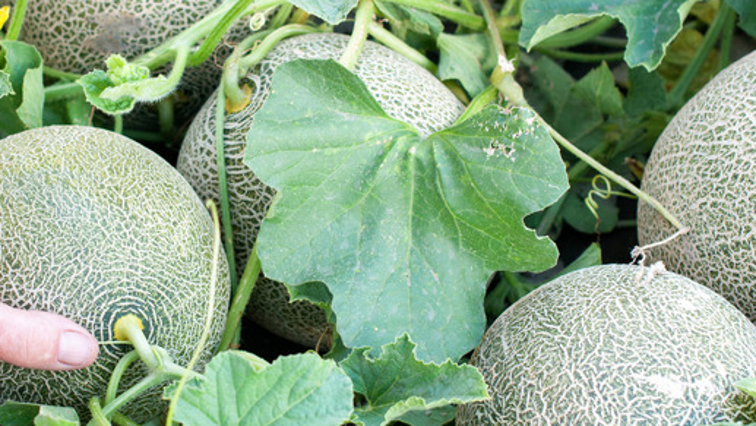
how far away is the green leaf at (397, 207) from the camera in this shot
0.672 metres
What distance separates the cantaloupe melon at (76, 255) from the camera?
0.646 metres
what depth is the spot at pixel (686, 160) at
0.709 metres
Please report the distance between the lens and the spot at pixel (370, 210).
0.670 metres
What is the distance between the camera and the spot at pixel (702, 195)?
0.695 metres
